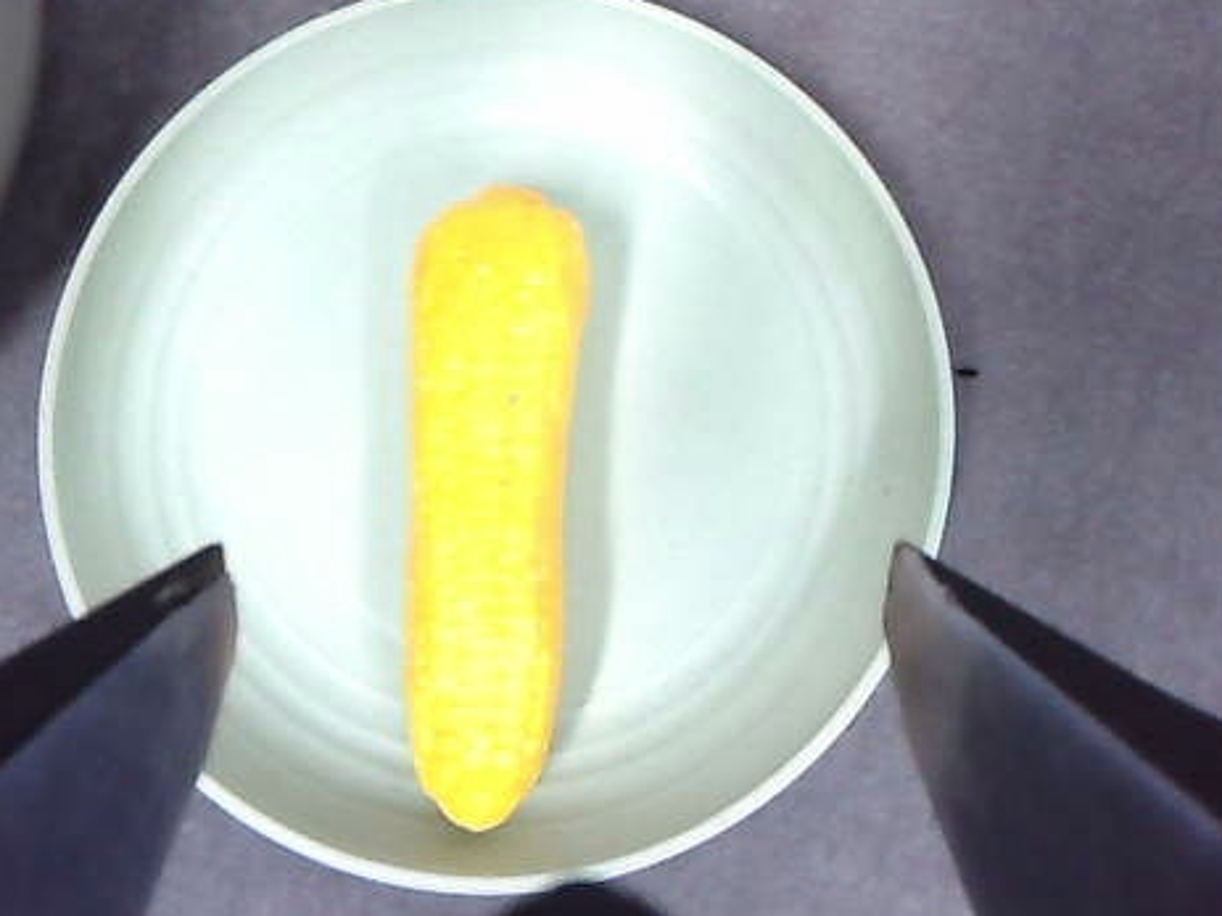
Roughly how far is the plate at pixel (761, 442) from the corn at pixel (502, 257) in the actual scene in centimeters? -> 7.8 centimeters
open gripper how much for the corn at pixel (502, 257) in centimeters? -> 3.1 centimeters
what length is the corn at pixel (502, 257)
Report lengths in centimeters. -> 13.5 centimeters
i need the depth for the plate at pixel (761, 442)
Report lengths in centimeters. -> 28.3 centimeters
